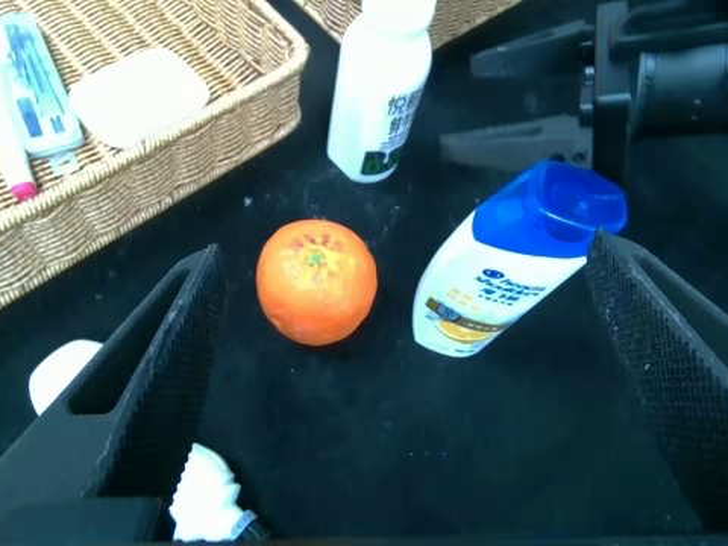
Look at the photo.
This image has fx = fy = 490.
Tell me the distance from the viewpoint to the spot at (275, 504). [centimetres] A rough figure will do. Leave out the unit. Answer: 28
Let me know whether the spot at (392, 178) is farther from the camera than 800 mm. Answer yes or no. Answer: No
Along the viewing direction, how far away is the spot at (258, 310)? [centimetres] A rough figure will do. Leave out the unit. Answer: 32
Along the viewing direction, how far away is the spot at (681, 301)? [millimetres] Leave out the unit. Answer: 95
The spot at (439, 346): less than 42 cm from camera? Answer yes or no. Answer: Yes
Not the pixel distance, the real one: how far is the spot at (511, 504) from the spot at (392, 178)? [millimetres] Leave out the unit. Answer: 244
